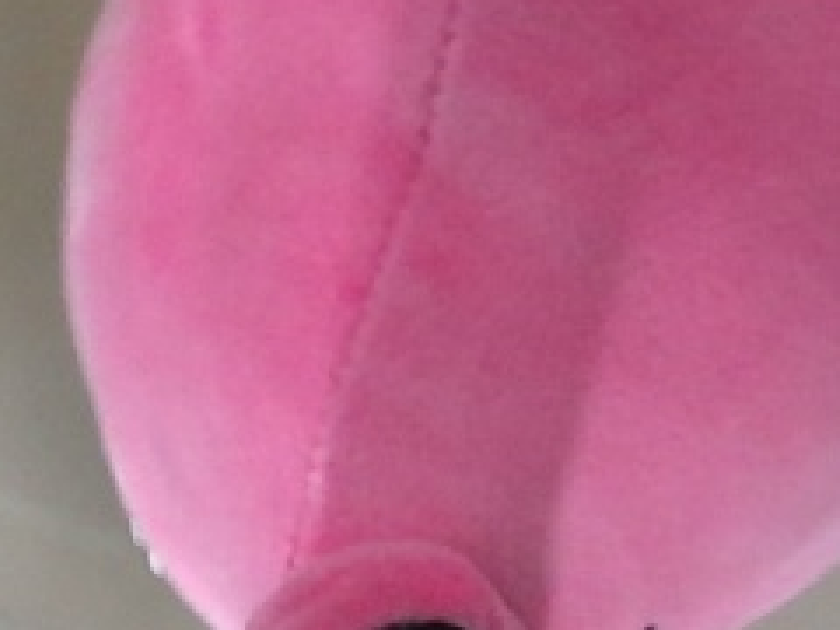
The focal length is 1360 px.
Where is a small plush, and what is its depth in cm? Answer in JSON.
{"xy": [568, 106], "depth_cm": 14.9}
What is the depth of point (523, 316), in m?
0.146
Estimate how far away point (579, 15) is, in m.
0.150
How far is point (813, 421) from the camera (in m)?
0.158
